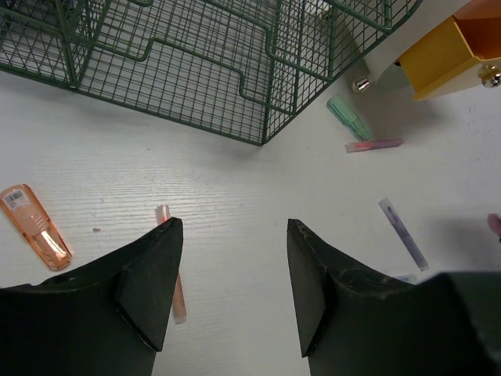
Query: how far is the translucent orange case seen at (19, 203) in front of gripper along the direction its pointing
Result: 8.1 cm forward.
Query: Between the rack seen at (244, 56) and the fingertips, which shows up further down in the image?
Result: In the image, the fingertips appear further down.
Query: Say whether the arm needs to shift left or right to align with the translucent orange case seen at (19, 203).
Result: left
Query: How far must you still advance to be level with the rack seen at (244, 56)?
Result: Still 33.0 cm.
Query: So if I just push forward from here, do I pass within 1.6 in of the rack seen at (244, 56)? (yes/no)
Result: no
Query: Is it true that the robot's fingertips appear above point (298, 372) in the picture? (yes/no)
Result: Yes.
